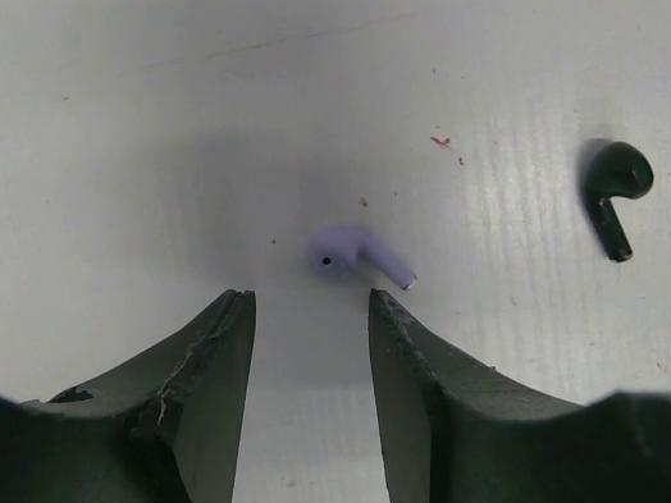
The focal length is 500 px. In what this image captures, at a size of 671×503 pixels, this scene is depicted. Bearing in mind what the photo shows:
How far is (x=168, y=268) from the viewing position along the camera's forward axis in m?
0.155

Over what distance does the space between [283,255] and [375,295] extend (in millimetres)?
32

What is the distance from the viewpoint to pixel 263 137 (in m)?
0.144

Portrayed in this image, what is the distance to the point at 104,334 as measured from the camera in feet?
0.533

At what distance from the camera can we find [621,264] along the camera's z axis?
0.144 metres

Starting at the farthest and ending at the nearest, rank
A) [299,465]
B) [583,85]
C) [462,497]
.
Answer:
[299,465]
[583,85]
[462,497]

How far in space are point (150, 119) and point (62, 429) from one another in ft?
0.392

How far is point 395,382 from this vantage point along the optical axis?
0.099 metres

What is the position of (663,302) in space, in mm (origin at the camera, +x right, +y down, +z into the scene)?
(92, 14, 146)

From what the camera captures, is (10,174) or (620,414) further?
(10,174)

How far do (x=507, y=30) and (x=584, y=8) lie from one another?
1.9 centimetres

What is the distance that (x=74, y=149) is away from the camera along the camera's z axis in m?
0.149

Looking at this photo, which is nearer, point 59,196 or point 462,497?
point 462,497

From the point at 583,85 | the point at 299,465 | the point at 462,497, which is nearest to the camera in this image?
the point at 462,497

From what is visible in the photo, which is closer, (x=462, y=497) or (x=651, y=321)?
(x=462, y=497)

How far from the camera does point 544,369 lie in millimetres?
153

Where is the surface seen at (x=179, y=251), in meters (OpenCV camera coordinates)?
(-0.049, 0.000, 0.154)

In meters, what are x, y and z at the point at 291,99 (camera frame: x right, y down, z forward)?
(-0.013, -0.043, 0.141)

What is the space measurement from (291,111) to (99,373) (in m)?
0.108

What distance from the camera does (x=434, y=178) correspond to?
5.62 inches

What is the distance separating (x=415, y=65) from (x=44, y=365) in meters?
0.154

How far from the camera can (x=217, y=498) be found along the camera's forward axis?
0.101m
